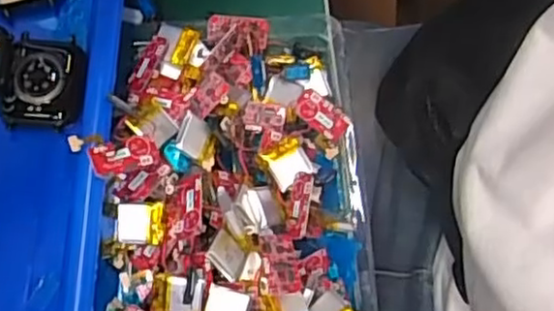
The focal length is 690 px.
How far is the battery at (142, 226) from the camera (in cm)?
30.5
